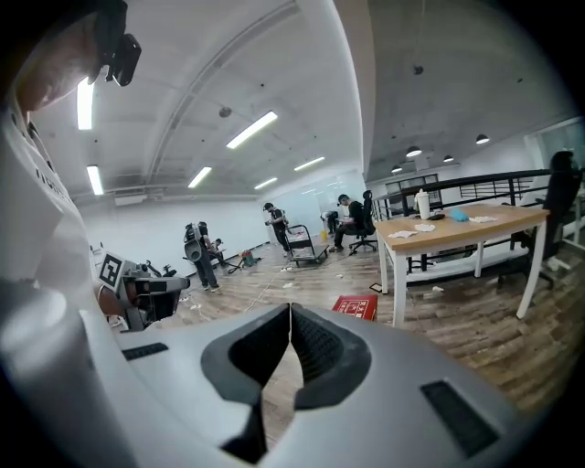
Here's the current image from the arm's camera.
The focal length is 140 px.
the spot at pixel (164, 204) z-depth - 3.79 m.
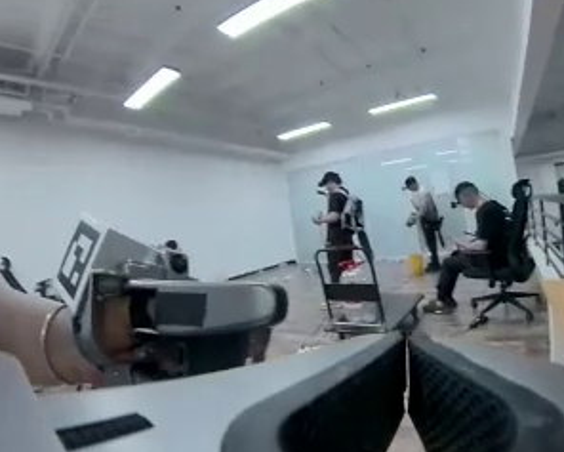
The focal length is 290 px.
the spot at pixel (218, 163) z-depth - 6.14 m.
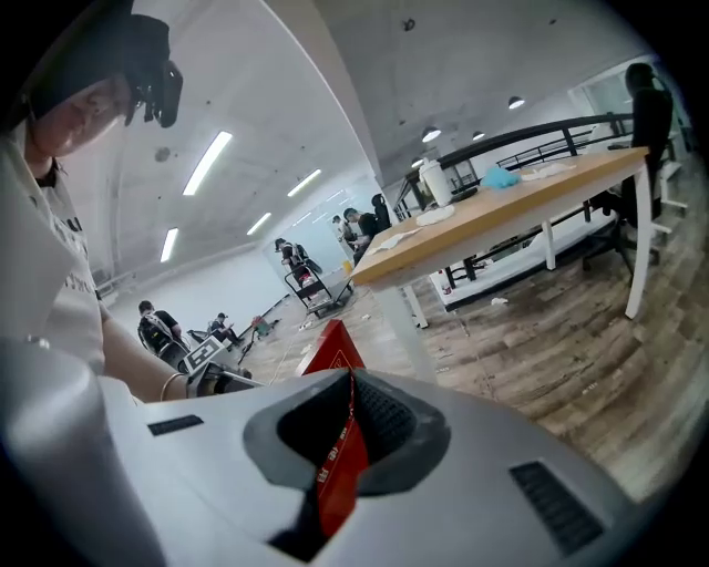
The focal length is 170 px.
the spot at pixel (482, 233) z-depth - 0.26 m.
